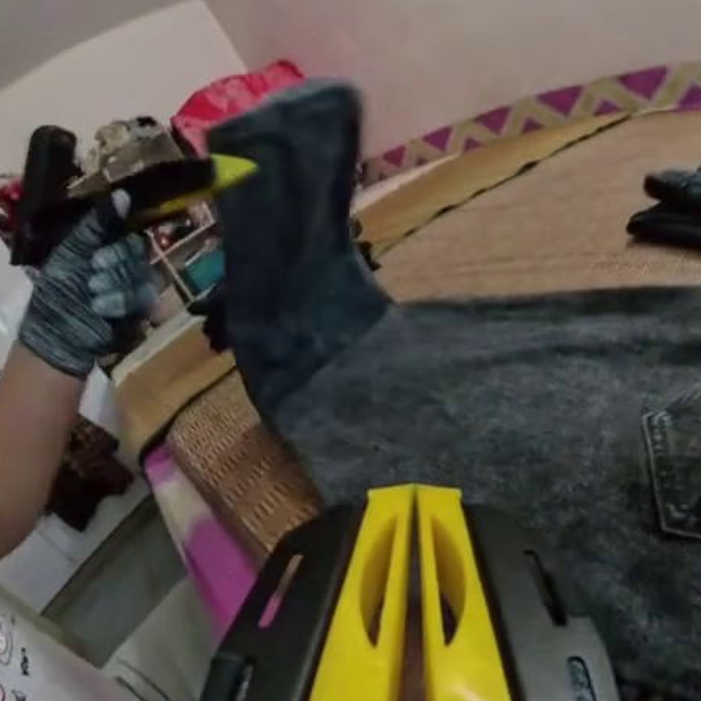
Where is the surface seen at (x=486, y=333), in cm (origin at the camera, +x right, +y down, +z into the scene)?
(12.9, -2.0, 42.6)

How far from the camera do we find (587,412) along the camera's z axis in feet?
0.889

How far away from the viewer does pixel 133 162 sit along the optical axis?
303.4 cm

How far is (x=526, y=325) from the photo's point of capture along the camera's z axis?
0.403 meters

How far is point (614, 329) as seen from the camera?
326mm

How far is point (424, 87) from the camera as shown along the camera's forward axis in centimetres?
258.2

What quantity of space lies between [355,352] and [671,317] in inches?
13.50

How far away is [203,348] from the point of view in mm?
1179

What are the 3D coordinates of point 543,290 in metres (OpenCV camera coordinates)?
(0.201, -0.072, 0.461)

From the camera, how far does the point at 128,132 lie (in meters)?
2.930

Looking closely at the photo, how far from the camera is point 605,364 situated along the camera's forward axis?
0.996ft

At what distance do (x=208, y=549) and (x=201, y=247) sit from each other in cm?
312.8

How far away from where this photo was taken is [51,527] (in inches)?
92.13

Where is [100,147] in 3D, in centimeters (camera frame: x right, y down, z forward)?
(-174.4, -151.6, 288.8)

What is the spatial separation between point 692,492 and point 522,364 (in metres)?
0.182
